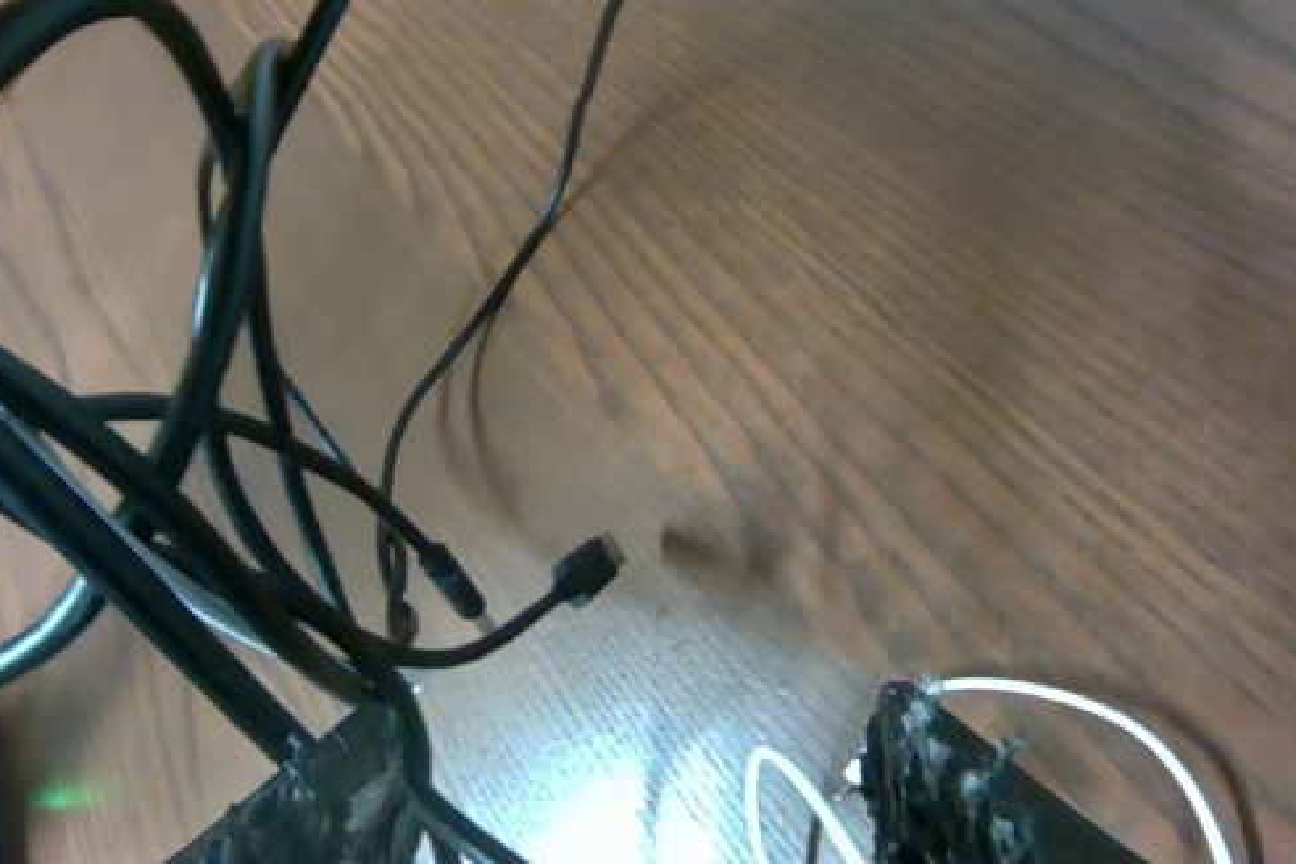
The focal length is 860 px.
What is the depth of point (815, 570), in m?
0.274
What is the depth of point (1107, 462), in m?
0.241
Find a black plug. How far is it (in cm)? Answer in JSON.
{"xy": [588, 567], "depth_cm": 30.5}
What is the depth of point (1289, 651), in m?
0.210
